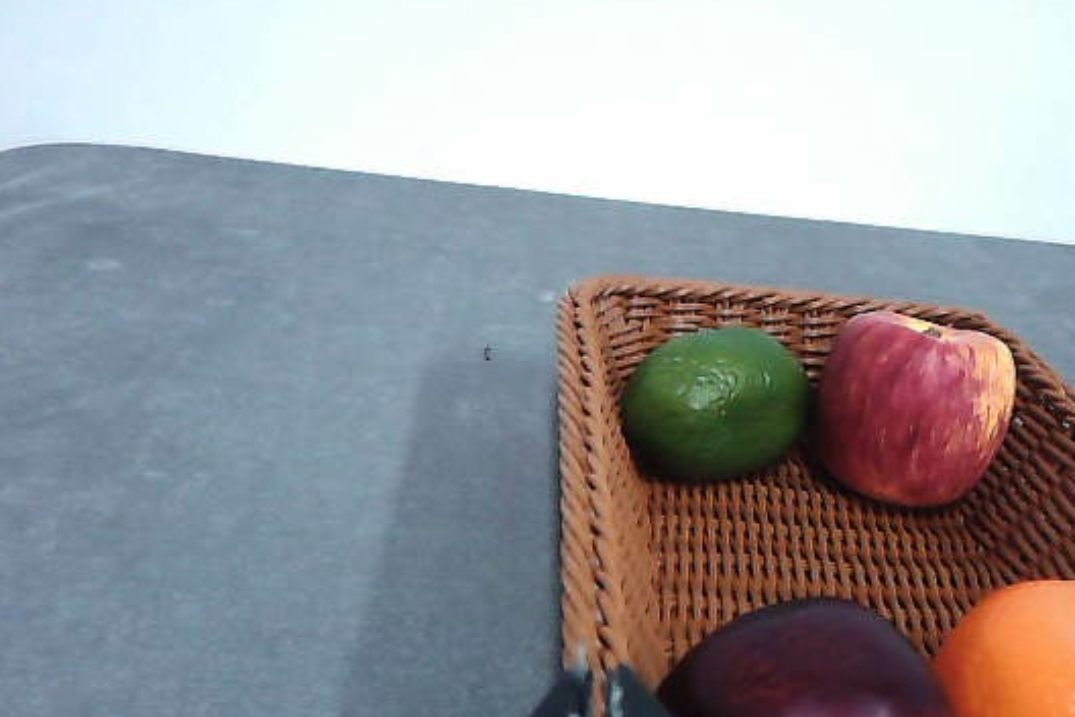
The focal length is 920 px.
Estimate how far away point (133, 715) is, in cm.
25.5
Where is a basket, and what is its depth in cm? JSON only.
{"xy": [664, 557], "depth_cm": 32.4}
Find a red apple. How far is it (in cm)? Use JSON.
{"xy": [917, 394], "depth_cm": 32.8}
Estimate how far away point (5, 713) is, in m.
0.250
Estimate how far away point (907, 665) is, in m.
0.207
